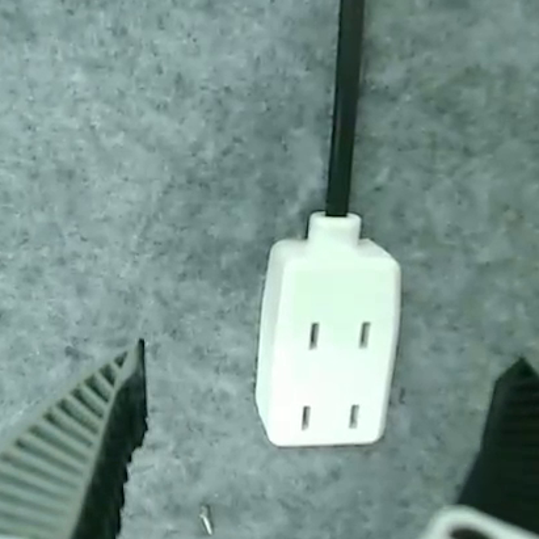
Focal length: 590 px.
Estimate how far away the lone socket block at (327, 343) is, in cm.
14.6
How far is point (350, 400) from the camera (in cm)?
14.3
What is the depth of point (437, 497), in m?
0.177
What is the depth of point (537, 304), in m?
0.161
